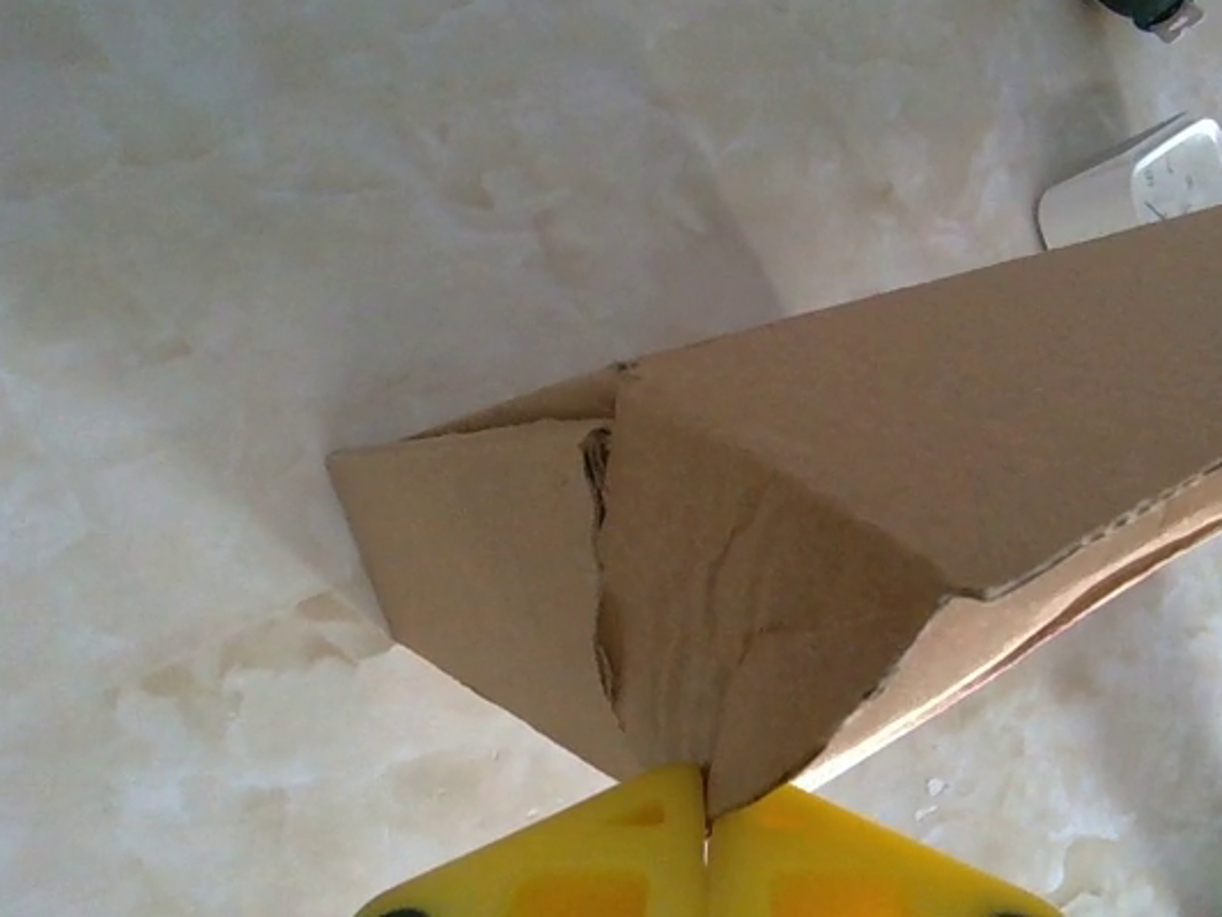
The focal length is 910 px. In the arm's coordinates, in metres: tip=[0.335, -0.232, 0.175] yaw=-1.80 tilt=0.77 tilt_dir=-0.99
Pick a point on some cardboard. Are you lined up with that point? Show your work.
Cardboard: pixel (738, 555)
Going straight down, the gripper lands at: (351, 662)
Offset right in the picture ≈ -0.004 m
Offset up in the picture ≈ 0.027 m
Picture right, in the arm's axes = (cos(yaw), sin(yaw)) = (cos(-1.80), sin(-1.80)) = (-0.227, -0.974)
Picture up, in the arm's axes = (-sin(yaw), cos(yaw)) = (0.974, -0.227)
Move = offset right · picture right + offset up · picture up = -0.004 · (-0.227, -0.974) + 0.027 · (0.974, -0.227) = (0.027, -0.002) m
Target = tip + move = (0.335, -0.232) + (0.027, -0.002) = (0.362, -0.234) m
Distance to move = √(0.027² + (-0.002)²) = 0.027 m
Lined up (within 0.02 m)? 0.027 ≥ 0.02, so no
